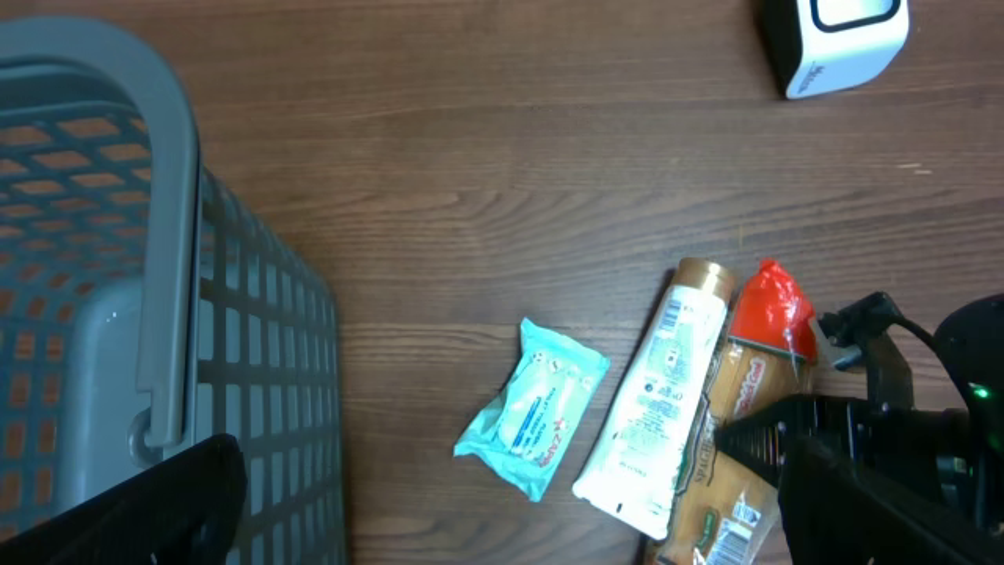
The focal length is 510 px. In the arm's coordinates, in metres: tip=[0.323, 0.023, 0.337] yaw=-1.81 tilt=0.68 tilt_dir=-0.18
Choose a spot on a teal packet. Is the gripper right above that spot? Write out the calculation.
Teal packet: pixel (518, 433)
Where the gripper would land: (520, 416)
Offset right in the picture ≈ -0.001 m
Offset up in the picture ≈ -0.014 m
Picture right, in the arm's axes = (cos(yaw), sin(yaw)) = (cos(-1.81), sin(-1.81)) = (-0.237, -0.972)
Picture up, in the arm's axes = (-sin(yaw), cos(yaw)) = (0.972, -0.237)
Move = offset right × picture right + offset up × picture up = -0.001 × (-0.237, -0.972) + (-0.014) × (0.972, -0.237) = (-0.013, 0.004) m
Target = tip + move = (0.323, 0.023) + (-0.013, 0.004) = (0.310, 0.027) m
Distance to move = √((-0.013)² + 0.004²) = 0.014 m
Lined up (within 0.02 m)? 0.014 < 0.02, so yes
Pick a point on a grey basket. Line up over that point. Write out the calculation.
Grey basket: pixel (168, 350)
Where the gripper would land: (520, 416)
Offset right in the picture ≈ -0.115 m
Offset up in the picture ≈ 0.027 m
Picture right, in the arm's axes = (cos(yaw), sin(yaw)) = (cos(-1.81), sin(-1.81)) = (-0.237, -0.972)
Picture up, in the arm's axes = (-sin(yaw), cos(yaw)) = (0.972, -0.237)
Move = offset right × picture right + offset up × picture up = -0.115 × (-0.237, -0.972) + 0.027 × (0.972, -0.237) = (0.053, 0.105) m
Target = tip + move = (0.323, 0.023) + (0.053, 0.105) = (0.376, 0.128) m
Distance to move = √(0.053² + 0.105²) = 0.118 m
Already lined up (within 0.02 m)? 0.118 ≥ 0.02, so no
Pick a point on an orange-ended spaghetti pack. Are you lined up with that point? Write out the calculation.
Orange-ended spaghetti pack: pixel (727, 512)
Where the gripper would land: (520, 416)
Offset right in the picture ≈ 0.153 m
Offset up in the picture ≈ -0.067 m
Picture right, in the arm's axes = (cos(yaw), sin(yaw)) = (cos(-1.81), sin(-1.81)) = (-0.237, -0.972)
Picture up, in the arm's axes = (-sin(yaw), cos(yaw)) = (0.972, -0.237)
Move = offset right × picture right + offset up × picture up = 0.153 × (-0.237, -0.972) + (-0.067) × (0.972, -0.237) = (-0.101, -0.133) m
Target = tip + move = (0.323, 0.023) + (-0.101, -0.133) = (0.222, -0.110) m
Distance to move = √((-0.101)² + (-0.133)²) = 0.167 m
Lined up (within 0.02 m)? 0.167 ≥ 0.02, so no
